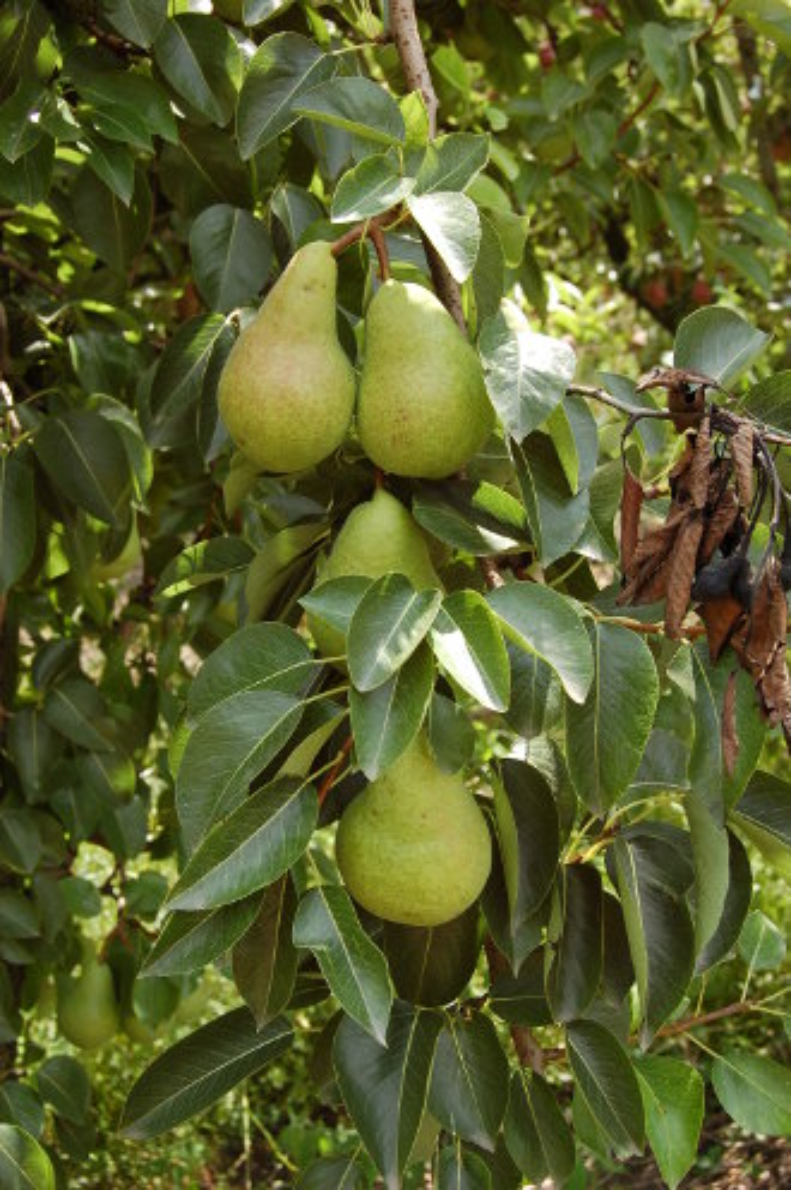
Need depth of the green leaf seen at (655, 929) from the camera. Report lengths in mm. Use a full sentence.

The estimated depth of the green leaf seen at (655, 929) from the camera is 1066 mm.

Relative to the camera, is point (348, 615) nearer than point (262, 596)? True or false?

true

What distance separates point (243, 401) from the camera (mm)? Use a full sentence.

The camera is separated from point (243, 401) by 1037 mm.

What distance separates the dried brown leaf seen at (681, 572) from the green leaf seen at (655, 929) (mm)? Use a full sentence.

The green leaf seen at (655, 929) lies at a distance from the dried brown leaf seen at (681, 572) of about 192 mm.

Check whether the distance from the camera to the green pear seen at (291, 370) exceeds 1600 mm. True or false?

false

So how far away from us is the dried brown leaf seen at (681, 572) in this picture (mm)? Use a full sentence.

In this image, the depth of the dried brown leaf seen at (681, 572) is roughly 967 mm.

What is the depth value of point (403, 329) (mm)? Use a full sentence.

The camera sees point (403, 329) at a depth of 1029 mm.

